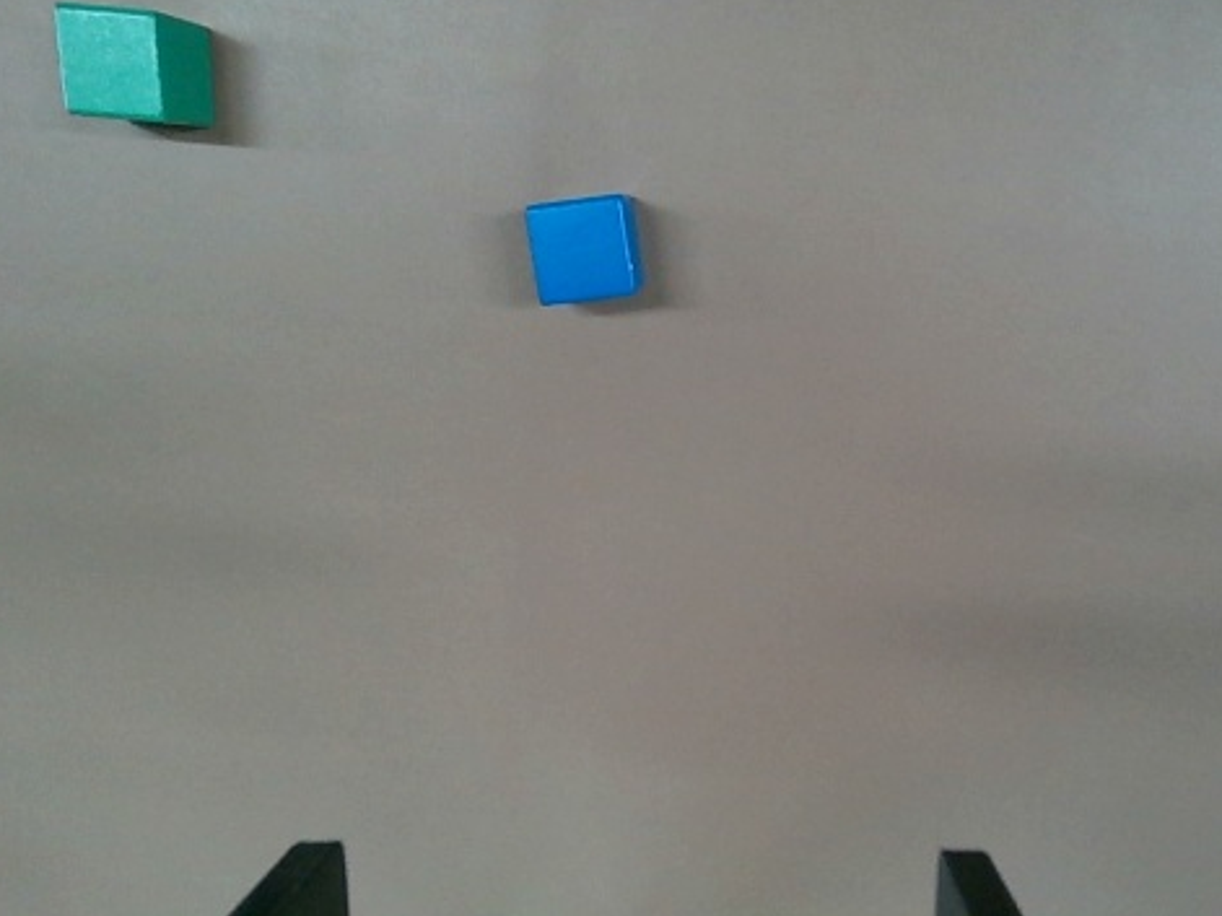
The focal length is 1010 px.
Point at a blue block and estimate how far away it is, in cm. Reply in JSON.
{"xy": [585, 242], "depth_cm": 50.2}
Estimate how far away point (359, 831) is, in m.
0.665
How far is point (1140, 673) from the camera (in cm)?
61.6
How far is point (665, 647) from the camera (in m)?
0.619
